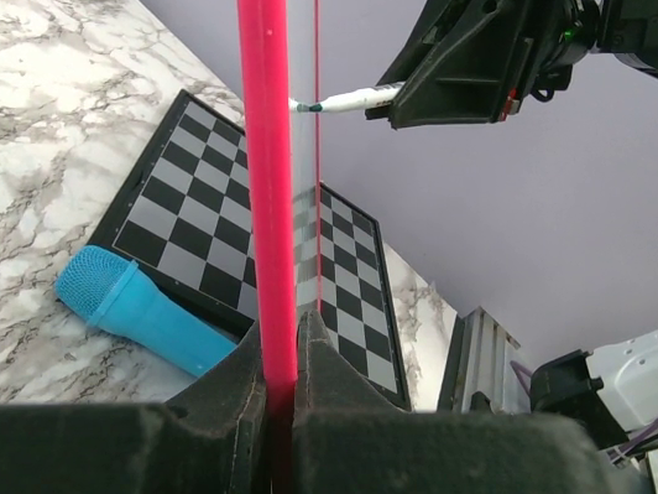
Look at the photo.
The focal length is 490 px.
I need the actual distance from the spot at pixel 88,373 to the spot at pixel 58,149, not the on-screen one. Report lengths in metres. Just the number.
0.21
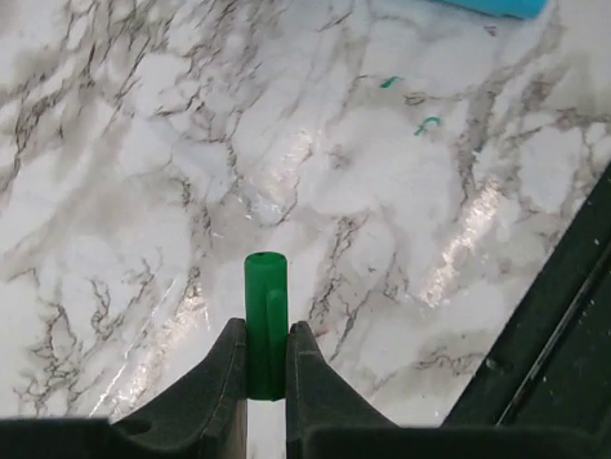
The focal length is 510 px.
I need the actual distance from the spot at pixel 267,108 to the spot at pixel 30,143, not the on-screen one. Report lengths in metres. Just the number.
0.14
